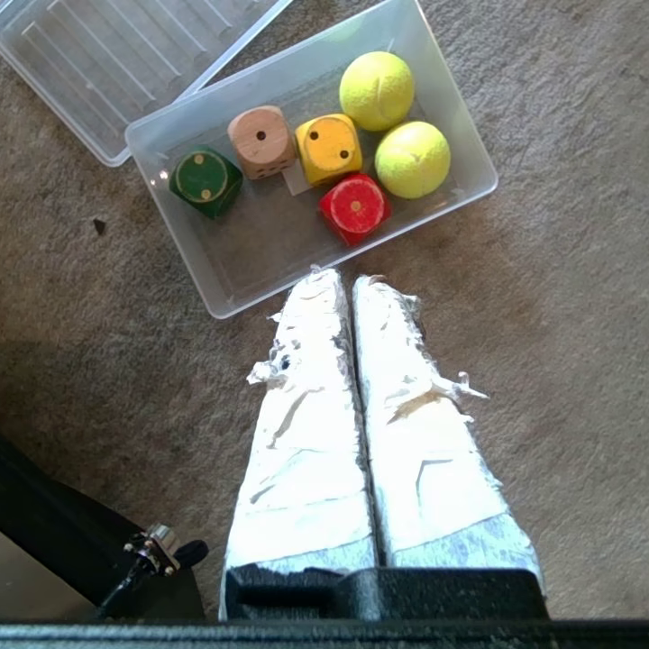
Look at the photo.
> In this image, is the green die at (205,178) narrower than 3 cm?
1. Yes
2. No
2
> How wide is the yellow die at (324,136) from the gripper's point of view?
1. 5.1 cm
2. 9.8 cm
1
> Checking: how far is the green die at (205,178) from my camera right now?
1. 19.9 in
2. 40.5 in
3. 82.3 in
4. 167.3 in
1
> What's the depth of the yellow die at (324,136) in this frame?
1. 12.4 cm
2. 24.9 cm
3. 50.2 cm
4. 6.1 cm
3
